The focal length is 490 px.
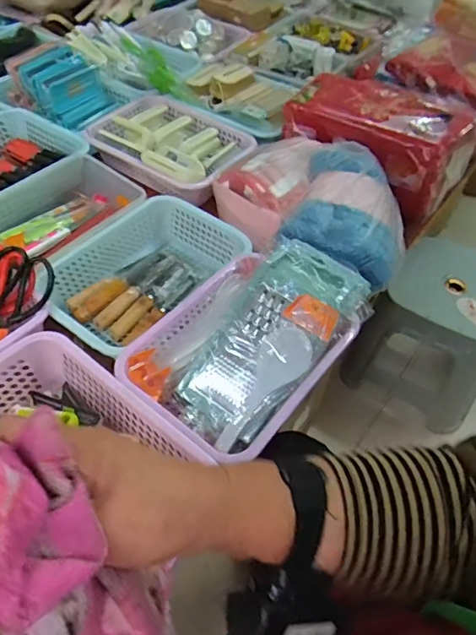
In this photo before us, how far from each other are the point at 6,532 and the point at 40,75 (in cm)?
102.4

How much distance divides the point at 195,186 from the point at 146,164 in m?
0.105

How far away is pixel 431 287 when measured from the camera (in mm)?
1066

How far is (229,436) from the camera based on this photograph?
613 millimetres

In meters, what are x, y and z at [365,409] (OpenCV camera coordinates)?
(0.311, 0.226, 1.193)

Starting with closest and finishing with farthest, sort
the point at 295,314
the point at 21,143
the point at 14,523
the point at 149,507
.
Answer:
the point at 14,523
the point at 149,507
the point at 295,314
the point at 21,143

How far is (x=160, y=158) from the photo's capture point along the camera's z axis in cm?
90.5

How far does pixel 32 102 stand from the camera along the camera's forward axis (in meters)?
1.045

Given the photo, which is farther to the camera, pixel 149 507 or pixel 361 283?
pixel 361 283

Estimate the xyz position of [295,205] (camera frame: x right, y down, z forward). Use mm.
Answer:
(95, -183, 800)

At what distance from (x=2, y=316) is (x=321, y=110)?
703 mm

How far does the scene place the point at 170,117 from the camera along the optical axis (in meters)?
1.057

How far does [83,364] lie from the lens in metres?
0.620

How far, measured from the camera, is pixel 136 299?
775 millimetres

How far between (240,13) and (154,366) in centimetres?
111.8

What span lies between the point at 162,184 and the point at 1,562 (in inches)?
31.87

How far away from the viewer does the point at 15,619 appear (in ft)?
0.667

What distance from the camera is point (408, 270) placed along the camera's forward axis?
1079 millimetres

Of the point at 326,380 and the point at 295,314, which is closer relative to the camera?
the point at 295,314

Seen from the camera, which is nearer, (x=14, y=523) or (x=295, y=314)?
(x=14, y=523)

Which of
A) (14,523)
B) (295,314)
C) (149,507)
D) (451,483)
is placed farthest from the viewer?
(295,314)

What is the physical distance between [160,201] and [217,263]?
147 millimetres

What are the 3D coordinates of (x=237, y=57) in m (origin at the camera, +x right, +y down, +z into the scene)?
(-0.001, -0.626, 1.176)
